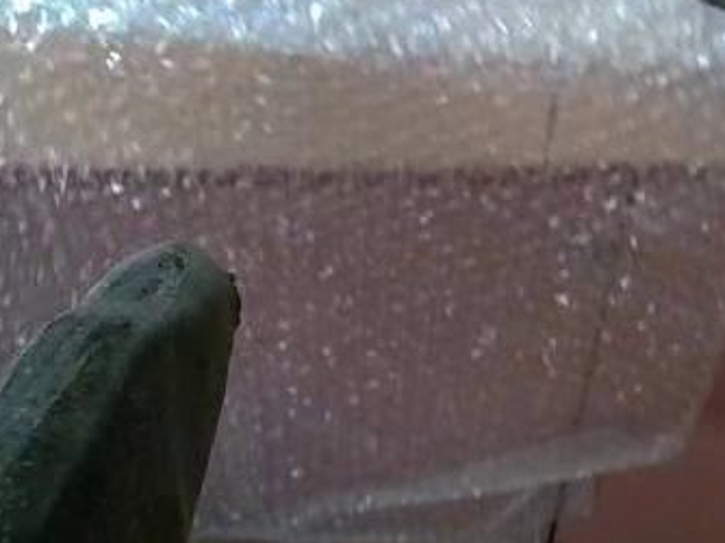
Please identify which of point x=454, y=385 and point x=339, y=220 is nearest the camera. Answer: point x=339, y=220
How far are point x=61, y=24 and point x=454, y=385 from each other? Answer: 23.5 centimeters
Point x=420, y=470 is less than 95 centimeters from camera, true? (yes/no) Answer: yes
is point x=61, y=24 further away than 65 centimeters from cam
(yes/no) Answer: no
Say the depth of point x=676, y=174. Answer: 33.6 centimeters
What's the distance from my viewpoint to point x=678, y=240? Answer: 36.1 centimeters
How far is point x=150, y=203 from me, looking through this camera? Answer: 35.1 centimeters
